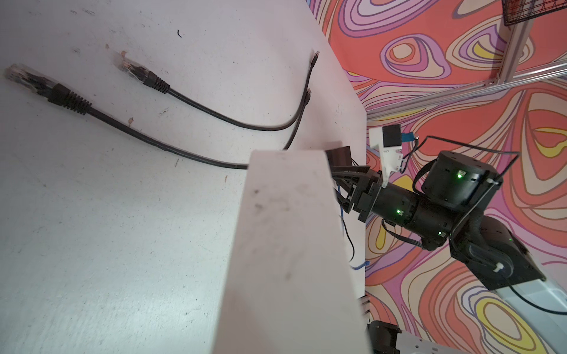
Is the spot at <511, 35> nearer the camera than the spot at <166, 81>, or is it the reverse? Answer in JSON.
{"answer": "spot at <166, 81>"}
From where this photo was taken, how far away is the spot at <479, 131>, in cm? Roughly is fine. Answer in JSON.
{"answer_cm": 70}
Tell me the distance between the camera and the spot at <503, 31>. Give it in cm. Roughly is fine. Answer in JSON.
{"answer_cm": 57}
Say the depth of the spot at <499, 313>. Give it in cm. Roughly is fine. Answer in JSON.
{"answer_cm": 55}
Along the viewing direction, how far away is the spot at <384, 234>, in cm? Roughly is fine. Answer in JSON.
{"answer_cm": 78}
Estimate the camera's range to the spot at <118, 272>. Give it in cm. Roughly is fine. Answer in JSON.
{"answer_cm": 18}
